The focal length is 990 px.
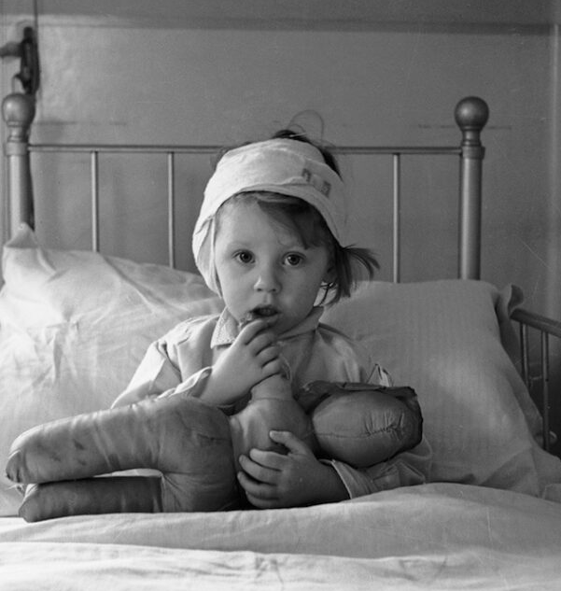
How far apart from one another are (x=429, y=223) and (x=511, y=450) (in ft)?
2.42

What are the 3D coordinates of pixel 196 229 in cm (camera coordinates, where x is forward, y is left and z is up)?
(128, 11, 9)

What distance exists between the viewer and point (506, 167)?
6.51 ft

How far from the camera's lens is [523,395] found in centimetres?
149

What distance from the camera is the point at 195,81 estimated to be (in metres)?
1.90

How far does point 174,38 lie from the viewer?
189 centimetres

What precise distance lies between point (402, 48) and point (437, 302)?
2.04 feet

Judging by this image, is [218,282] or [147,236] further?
[147,236]

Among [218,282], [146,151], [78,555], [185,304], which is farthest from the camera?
[146,151]

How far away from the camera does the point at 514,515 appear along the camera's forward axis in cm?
102

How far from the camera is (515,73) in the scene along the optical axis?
1935 mm

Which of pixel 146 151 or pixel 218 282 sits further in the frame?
pixel 146 151

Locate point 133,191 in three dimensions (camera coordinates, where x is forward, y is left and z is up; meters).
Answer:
(1.95, 0.29, 0.20)

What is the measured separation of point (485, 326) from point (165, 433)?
0.69 meters

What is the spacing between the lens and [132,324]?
1507mm

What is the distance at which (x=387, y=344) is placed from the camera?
4.77 ft

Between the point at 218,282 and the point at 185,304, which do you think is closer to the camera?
the point at 218,282

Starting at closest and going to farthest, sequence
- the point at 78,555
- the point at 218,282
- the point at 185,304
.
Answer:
the point at 78,555, the point at 218,282, the point at 185,304

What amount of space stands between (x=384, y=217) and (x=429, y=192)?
0.34 feet

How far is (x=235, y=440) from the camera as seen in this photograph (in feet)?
3.45

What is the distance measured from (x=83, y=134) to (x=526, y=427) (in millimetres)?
1032

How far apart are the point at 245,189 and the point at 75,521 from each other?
17.8 inches

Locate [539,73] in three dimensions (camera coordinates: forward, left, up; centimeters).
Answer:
(192, -50, 43)
